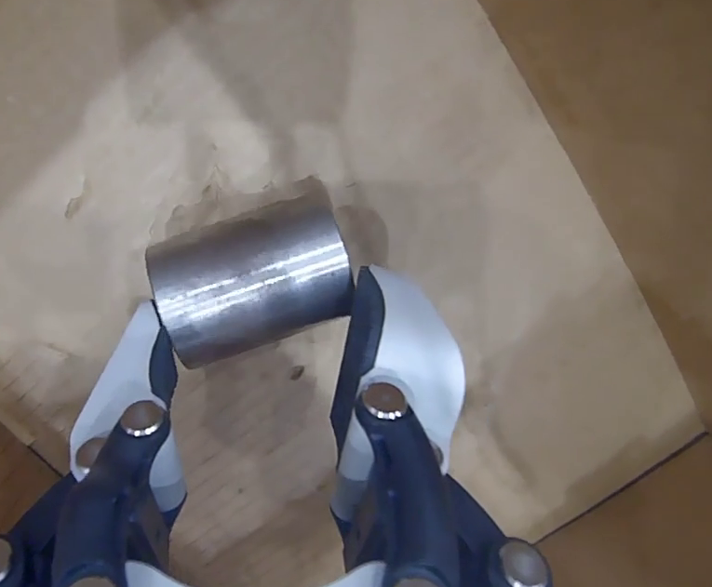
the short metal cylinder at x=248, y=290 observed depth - 10.7 cm.
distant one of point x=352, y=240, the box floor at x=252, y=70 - Point x=352, y=240.
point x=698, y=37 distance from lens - 9.2 cm.
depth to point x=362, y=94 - 14.1 cm.
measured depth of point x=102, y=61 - 12.3 cm.
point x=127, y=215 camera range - 13.8 cm.
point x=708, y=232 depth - 12.9 cm.
